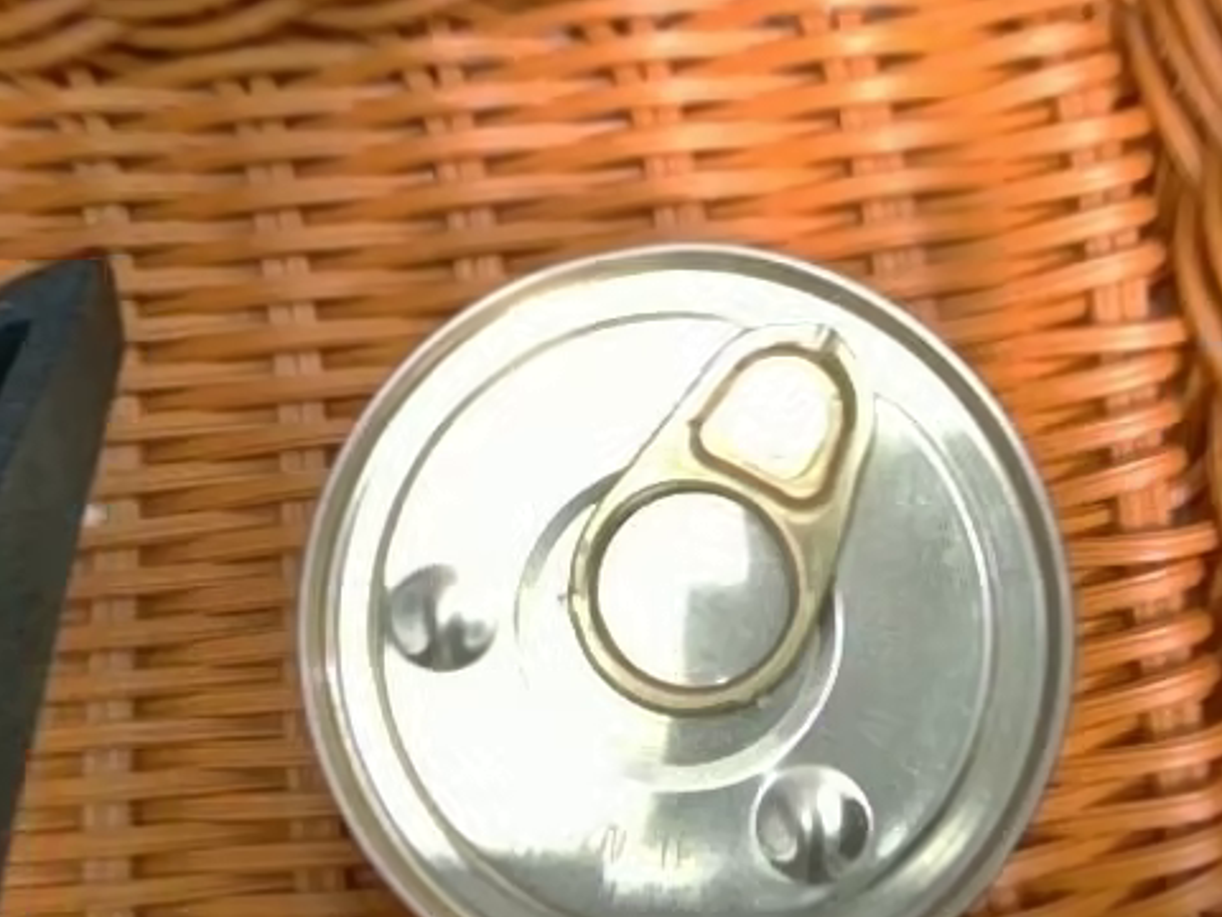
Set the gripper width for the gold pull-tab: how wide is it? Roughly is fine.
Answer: 20 mm.
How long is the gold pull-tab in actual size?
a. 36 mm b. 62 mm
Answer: a.
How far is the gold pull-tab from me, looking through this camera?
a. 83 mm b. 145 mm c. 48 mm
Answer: b.
